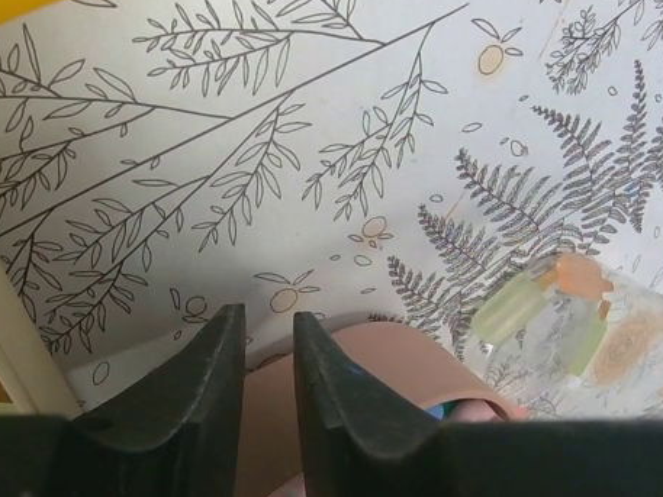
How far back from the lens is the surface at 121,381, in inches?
That's 5.8 in.

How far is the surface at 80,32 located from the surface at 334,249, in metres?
It's about 0.088 m.

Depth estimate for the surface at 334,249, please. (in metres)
0.165 m, roughly.

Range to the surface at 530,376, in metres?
Close to 0.253 m.

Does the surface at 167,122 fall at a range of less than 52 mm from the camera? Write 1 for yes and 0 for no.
0

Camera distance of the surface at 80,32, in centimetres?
It's roughly 10.6 cm from the lens.

